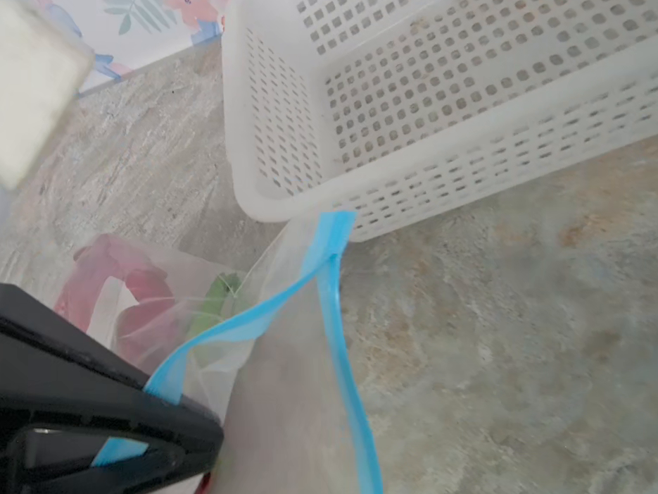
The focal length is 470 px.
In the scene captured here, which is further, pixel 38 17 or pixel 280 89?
pixel 280 89

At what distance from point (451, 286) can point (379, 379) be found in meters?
0.074

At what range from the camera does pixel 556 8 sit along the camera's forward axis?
41.9cm

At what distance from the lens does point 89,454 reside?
13.1 cm

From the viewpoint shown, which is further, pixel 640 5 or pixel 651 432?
pixel 640 5

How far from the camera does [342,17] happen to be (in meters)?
0.451

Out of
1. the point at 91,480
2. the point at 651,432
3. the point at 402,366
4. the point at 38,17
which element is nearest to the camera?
the point at 38,17

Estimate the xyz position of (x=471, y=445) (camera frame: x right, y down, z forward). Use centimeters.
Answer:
(7.3, 10.3, 29.8)

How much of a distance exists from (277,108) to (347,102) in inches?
3.24

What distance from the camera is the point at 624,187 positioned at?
343 millimetres

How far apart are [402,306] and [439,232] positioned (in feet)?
0.187

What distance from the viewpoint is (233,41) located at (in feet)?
1.339

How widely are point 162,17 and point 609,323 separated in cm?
57.4

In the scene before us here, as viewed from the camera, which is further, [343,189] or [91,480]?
[343,189]

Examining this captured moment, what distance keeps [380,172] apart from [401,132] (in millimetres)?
154

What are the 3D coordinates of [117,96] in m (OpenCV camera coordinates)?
(-0.319, -0.217, 0.669)

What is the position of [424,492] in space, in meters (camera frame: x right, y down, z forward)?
(0.049, 0.129, 0.291)

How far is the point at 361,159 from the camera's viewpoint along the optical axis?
1.375ft

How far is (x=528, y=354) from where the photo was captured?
1.025ft

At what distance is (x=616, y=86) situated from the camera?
0.255 metres

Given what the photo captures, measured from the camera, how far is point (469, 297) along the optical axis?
34.0 centimetres

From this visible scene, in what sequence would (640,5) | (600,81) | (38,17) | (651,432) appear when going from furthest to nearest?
(640,5)
(651,432)
(600,81)
(38,17)

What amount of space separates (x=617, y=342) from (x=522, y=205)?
93 millimetres
